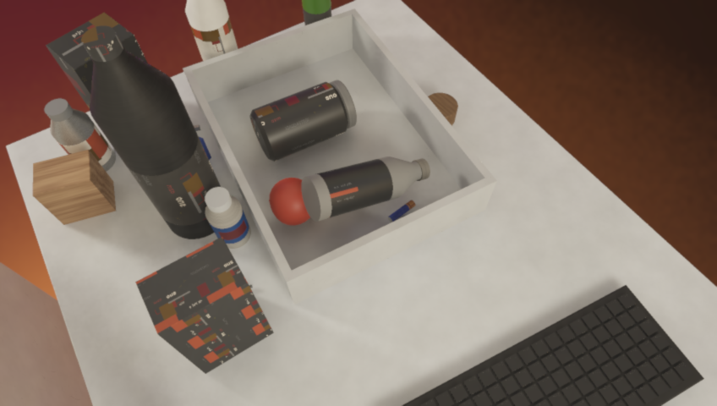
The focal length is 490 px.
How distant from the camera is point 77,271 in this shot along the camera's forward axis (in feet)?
2.158

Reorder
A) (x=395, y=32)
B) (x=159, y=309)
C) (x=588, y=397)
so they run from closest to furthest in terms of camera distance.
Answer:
(x=159, y=309) → (x=588, y=397) → (x=395, y=32)

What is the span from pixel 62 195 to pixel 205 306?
32.7 cm

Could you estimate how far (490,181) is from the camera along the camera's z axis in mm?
638

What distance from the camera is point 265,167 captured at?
2.434 ft

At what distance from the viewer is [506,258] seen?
662mm

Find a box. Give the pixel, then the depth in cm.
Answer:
[205, 306], 46.2 cm

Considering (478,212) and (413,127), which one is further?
(413,127)

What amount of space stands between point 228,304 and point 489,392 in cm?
31.0

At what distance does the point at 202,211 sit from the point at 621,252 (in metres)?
0.566

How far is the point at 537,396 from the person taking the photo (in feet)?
1.816

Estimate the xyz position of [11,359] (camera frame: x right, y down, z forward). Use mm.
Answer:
(-572, 257, 805)

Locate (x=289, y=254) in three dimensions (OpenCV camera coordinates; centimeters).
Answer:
(-9.4, 7.0, 66.5)

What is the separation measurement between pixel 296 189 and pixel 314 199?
50 millimetres

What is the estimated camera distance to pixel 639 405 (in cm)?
54.8

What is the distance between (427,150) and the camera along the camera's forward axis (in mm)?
757

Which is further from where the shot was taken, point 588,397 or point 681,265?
point 681,265

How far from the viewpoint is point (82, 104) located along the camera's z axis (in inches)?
68.14

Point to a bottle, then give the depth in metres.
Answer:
(359, 185), 0.615 metres
